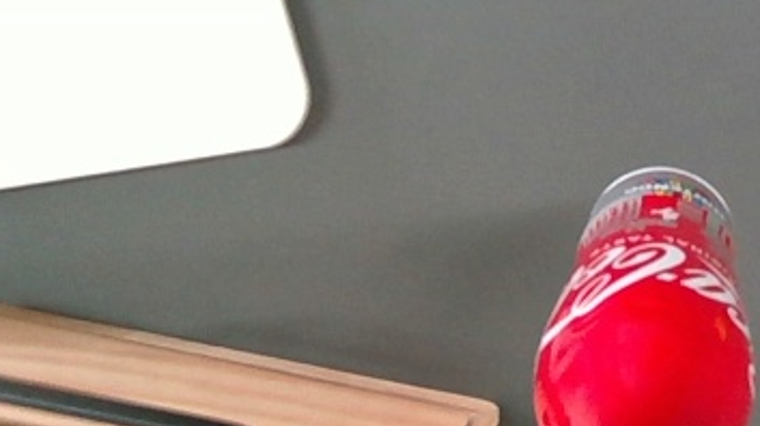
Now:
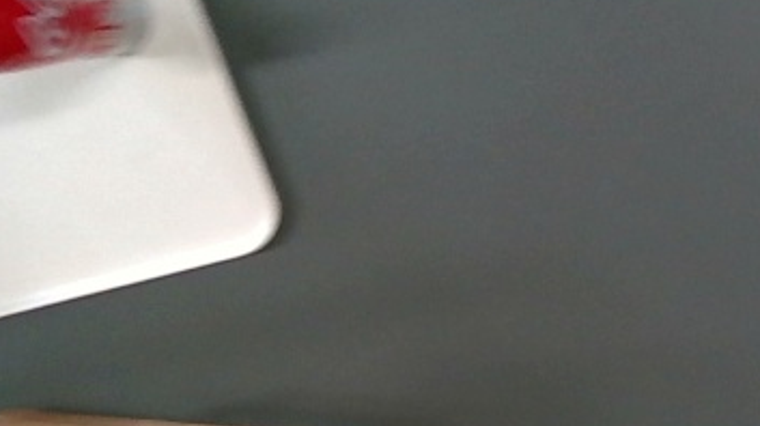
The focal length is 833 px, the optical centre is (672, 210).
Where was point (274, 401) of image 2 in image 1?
[287, 325]
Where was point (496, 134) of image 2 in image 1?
[580, 28]
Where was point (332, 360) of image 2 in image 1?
[359, 284]
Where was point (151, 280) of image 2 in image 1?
[155, 167]
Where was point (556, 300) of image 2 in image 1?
hidden
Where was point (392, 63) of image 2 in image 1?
out of view
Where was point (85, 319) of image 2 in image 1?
[74, 206]
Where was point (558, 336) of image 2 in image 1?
hidden
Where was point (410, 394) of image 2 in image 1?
[446, 333]
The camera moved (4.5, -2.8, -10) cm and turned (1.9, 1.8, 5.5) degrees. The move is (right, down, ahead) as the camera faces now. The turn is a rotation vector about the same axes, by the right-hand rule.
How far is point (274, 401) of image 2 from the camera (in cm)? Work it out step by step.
Match in image 1: (287, 325)
Lens distortion: small
Corrected for the turn = (287, 325) rotated by (-1.9, -1.8, -5.5) degrees = (267, 394)
Shift in x = 267 - 274 = -7 px, too small to triangulate
Depth ~ 59.2 cm
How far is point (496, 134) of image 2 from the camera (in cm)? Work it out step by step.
Match in image 1: (580, 28)
Lens distortion: small
Corrected for the turn = (580, 28) rotated by (-1.9, -1.8, -5.5) degrees = (538, 67)
Shift in y = 67 - 134 = -67 px
Pixels from centre = 67 - 210 = -143 px
Depth = (focal length * move down - pixels from centre * move ahead) / shift = (833 * (-2.8) - (-143) * (-10)) / (-67) = (-2332.4 - 1430) / (-67) = -3762.4 / (-67) = 56.2 cm
